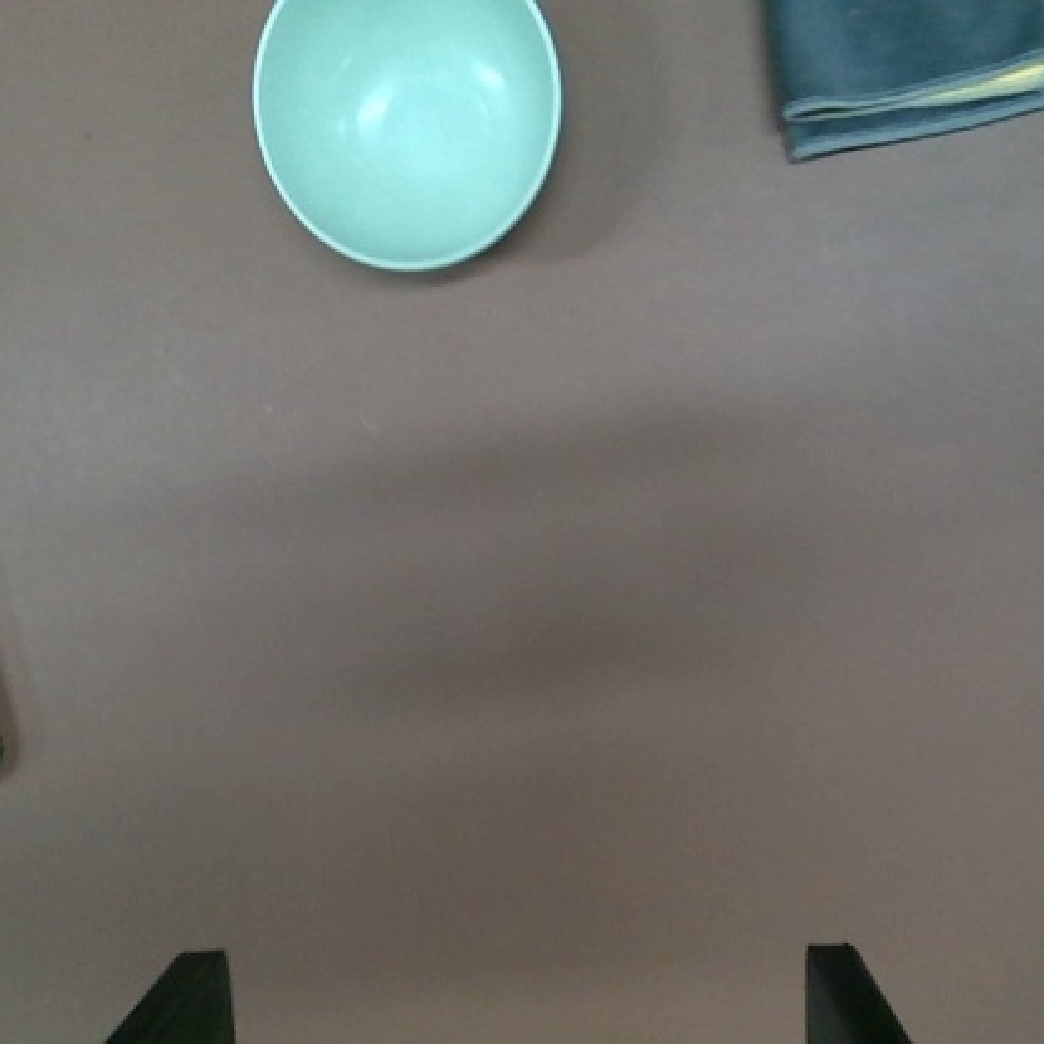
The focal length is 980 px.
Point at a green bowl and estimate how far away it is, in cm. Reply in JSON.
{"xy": [406, 122], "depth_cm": 45.2}
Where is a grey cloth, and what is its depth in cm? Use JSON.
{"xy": [921, 64], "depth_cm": 41.2}
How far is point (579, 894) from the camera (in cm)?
55.5
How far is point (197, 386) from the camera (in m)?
0.515
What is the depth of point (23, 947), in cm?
63.6
